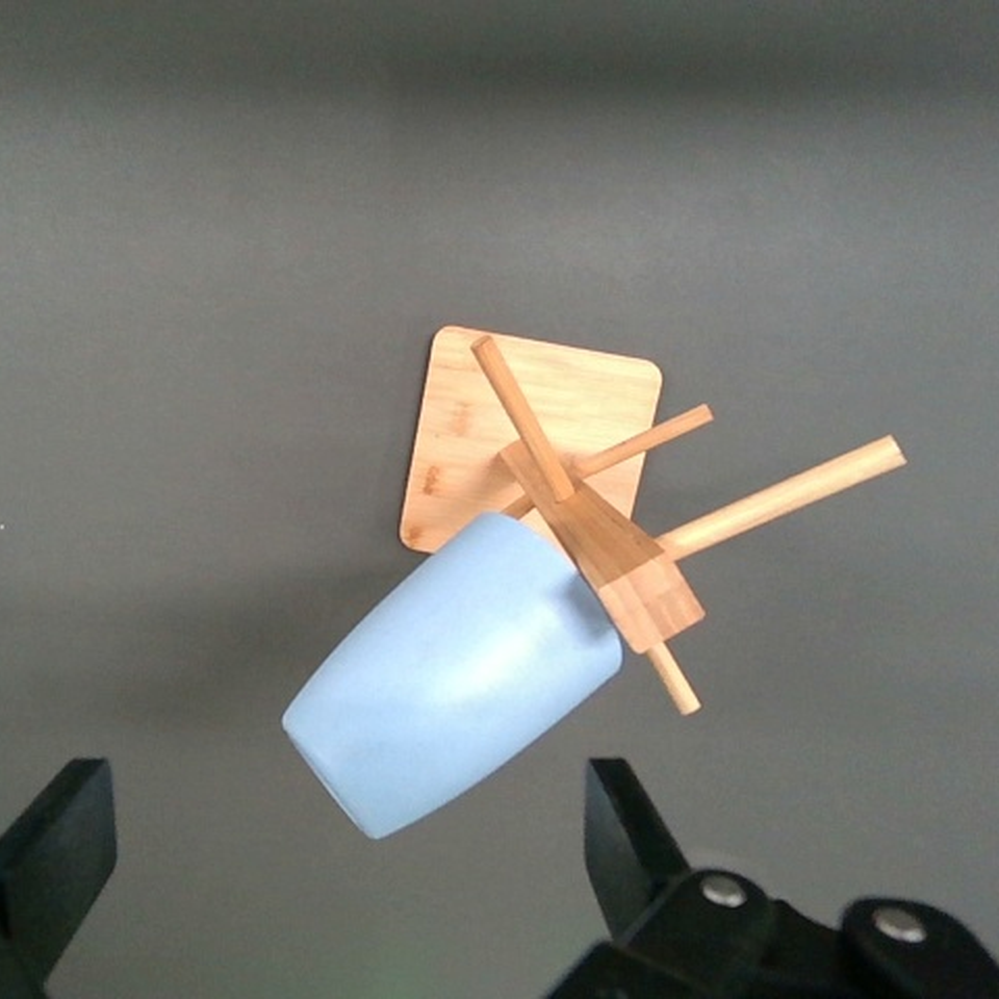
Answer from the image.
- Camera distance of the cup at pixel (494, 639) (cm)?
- around 26.6 centimeters
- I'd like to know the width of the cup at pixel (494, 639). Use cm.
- around 6.9 centimeters
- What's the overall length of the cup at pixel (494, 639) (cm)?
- around 10.8 centimeters
